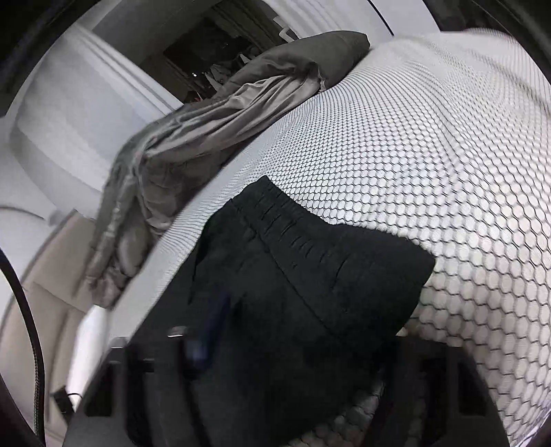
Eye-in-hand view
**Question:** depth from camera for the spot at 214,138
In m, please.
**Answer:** Estimated at 0.638 meters.

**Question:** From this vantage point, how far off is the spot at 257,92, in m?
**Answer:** It's roughly 0.646 meters from the lens.

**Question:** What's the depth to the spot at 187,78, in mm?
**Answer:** About 2729 millimeters from the camera.

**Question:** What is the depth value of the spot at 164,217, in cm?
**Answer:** I'd estimate 74.2 centimeters.

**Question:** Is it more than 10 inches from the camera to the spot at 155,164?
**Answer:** yes

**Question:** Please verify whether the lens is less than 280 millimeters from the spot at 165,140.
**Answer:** no

